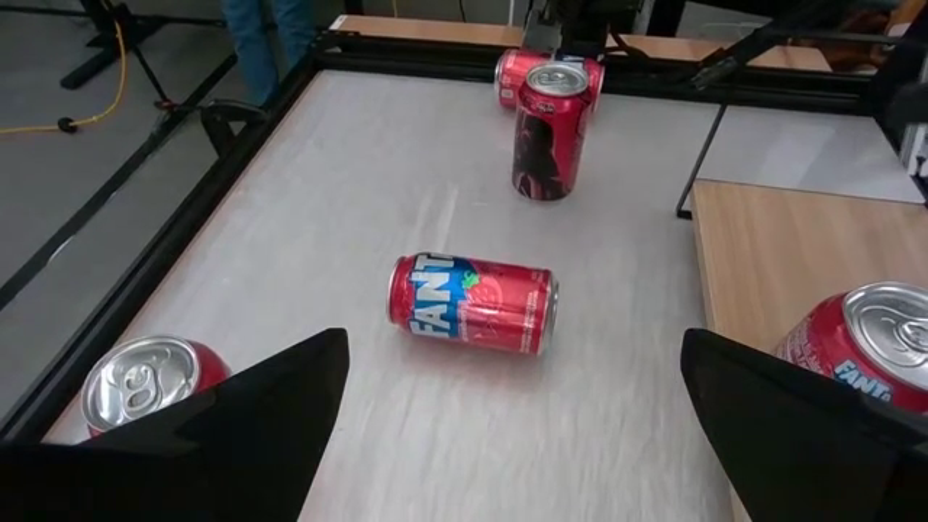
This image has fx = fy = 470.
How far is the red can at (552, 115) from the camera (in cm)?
43.2
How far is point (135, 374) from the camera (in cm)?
22.7
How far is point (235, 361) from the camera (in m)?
0.372
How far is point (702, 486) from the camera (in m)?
0.311
